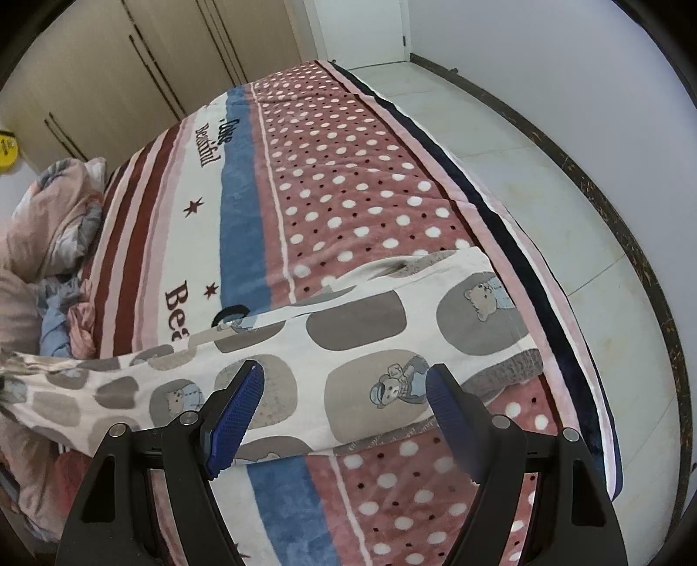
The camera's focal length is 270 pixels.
1. Roughly how far is the pants seen at (361, 344) from pixel (379, 430) in the actual scene in mm? A rough figure will do. Write numbers in words.
Ninety-three millimetres
2. What's the camera depth reading for the pants seen at (361, 344) in mm? A rough figure will do. Write numbers in words.
Two hundred eighty millimetres
3. From this vantage point, how far off is pixel (243, 115) in mm? A rough figure will do. Write numbers in words.
Six hundred four millimetres
4. Which object, pixel (379, 430) or pixel (194, 270), has more distance to the camera?
Pixel (194, 270)
5. Could you estimate how far pixel (443, 362) is from the camera in mm? A rough figure will do. Write numbers in words.
Two hundred forty-five millimetres
6. How far away from the viewer does pixel (238, 319) sit in mm? A rough figure will do. Write numbers in words.
Three hundred thirty-three millimetres
7. Identify whichever of pixel (199, 306) and pixel (505, 348) lies farther from the camera.
Pixel (199, 306)
8. Work out how far pixel (505, 348) is from pixel (194, 270). I need it in mm. A rough figure will do. Write numbers in words.
Four hundred fifty-one millimetres
